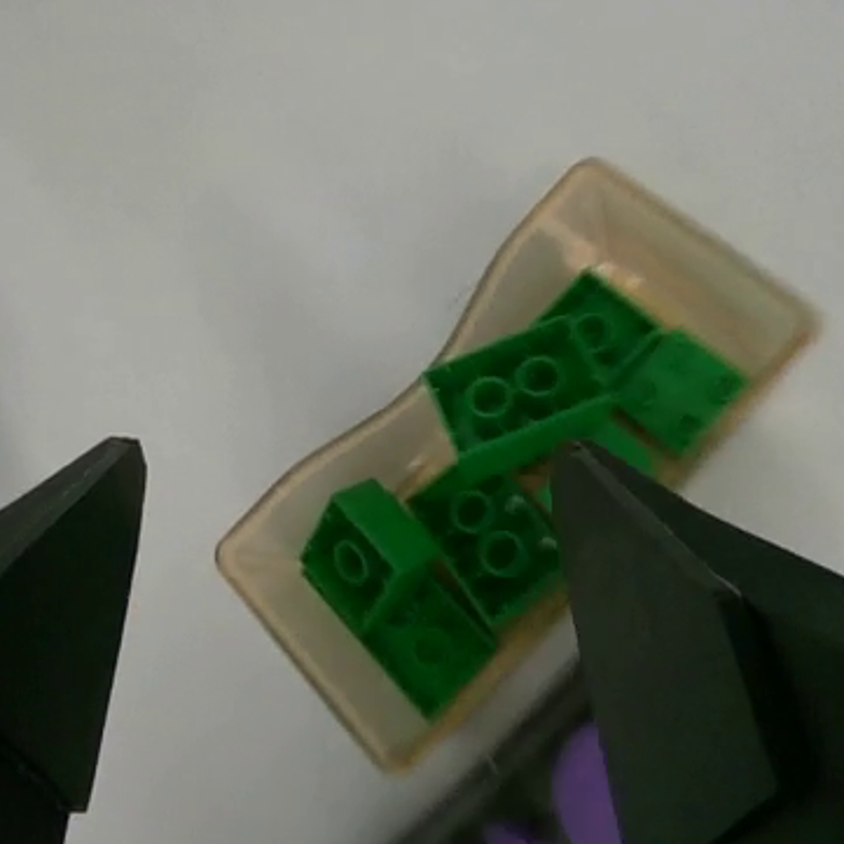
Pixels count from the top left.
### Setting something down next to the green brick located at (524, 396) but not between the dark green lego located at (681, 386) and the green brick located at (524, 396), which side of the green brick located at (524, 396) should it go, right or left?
left

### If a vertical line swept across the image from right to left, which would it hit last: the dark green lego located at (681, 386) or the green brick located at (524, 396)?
the green brick

